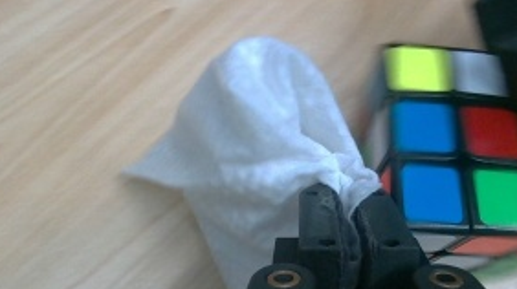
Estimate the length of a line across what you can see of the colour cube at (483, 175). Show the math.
Real size ≈ 6.3 cm
Edges: (452, 51), (507, 267)
Size in pixels = √((507 − 452)² + (267 − 51)²) = 223 px
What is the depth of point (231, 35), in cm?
17.7
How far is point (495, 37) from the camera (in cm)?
11.5
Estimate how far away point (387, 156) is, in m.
0.095
